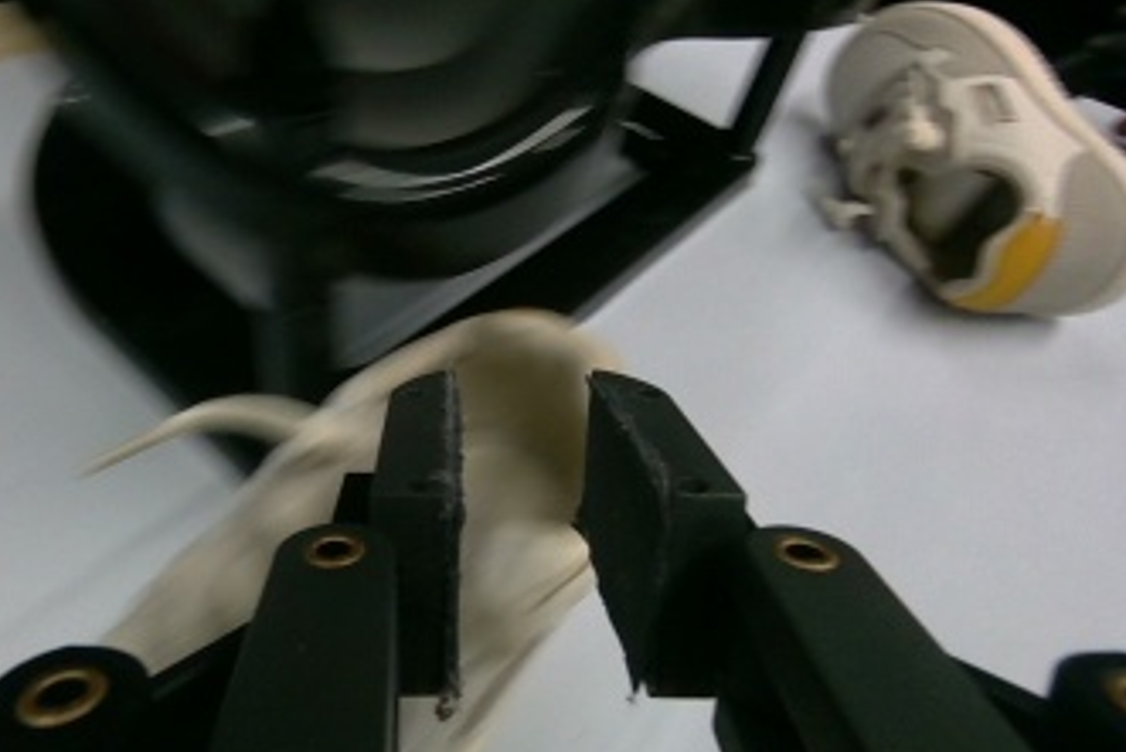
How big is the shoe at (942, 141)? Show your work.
Actual size: about 15.4 cm
Edges: (846, 45), (1104, 303)
Size in the image = sqrt((1104 - 846)^2 + (303 - 45)^2) = 365 px
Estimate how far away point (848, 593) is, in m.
0.065
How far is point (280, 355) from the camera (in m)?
0.153
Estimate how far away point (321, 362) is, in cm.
15.5
